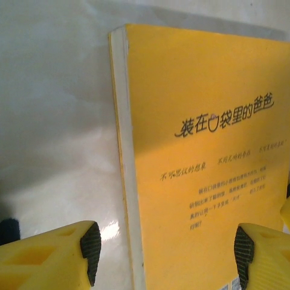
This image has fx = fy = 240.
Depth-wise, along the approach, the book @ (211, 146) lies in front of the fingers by 6 cm.
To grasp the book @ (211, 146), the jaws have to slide right.
